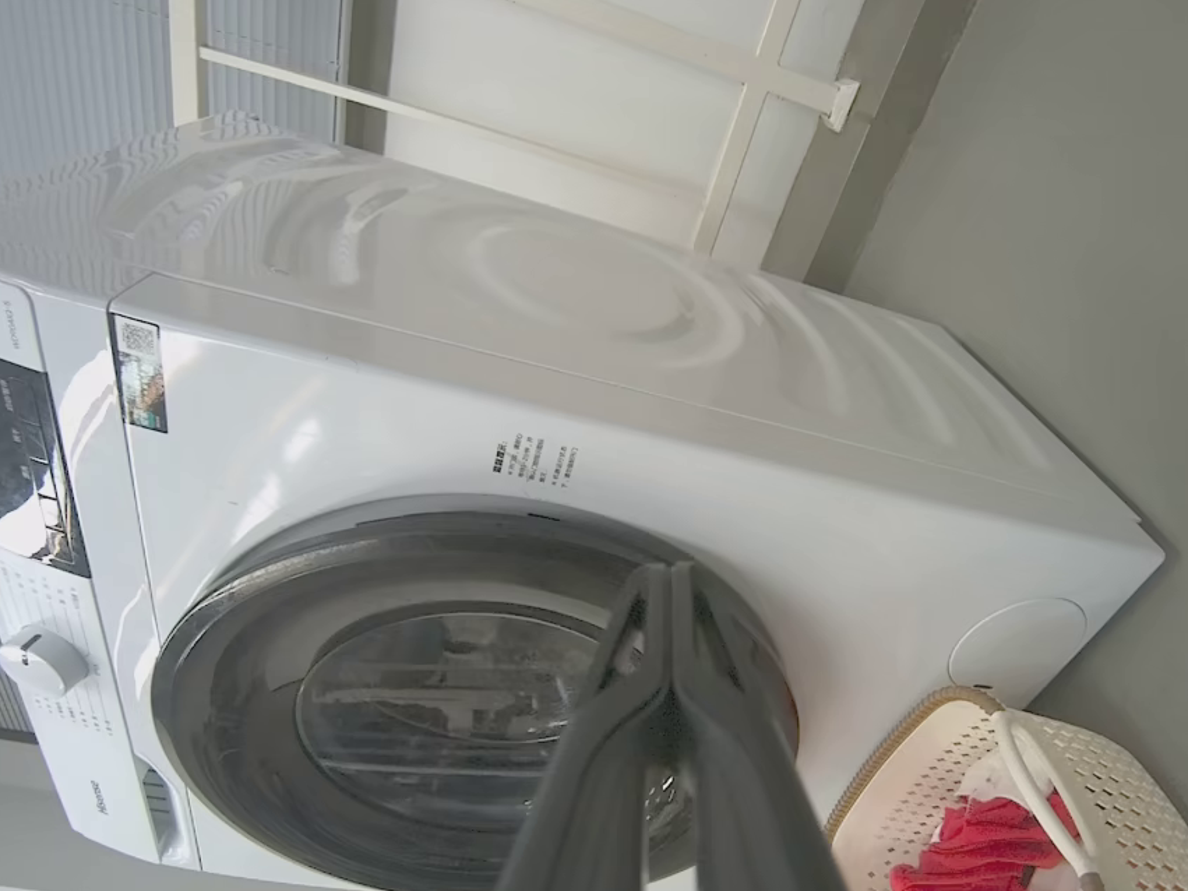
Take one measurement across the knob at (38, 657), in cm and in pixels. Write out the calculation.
Real span ≈ 5.0 cm
Opposite edges: (15, 634), (69, 689)
Span in pixels = √((69 - 15)² + (689 - 634)²) = 77 px
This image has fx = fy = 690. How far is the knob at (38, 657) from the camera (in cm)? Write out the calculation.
Distance = focal length × real span / span in pixels = 690 × 5.0 / 77 = 44.8 cm
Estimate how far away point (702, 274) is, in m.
0.722
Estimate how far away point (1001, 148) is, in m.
0.817
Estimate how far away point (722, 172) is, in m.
1.170
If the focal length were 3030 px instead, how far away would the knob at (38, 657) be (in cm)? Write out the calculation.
Distance = focal length × real span / span in pixels = 3030 × 5.0 / 77 = 196.8 cm
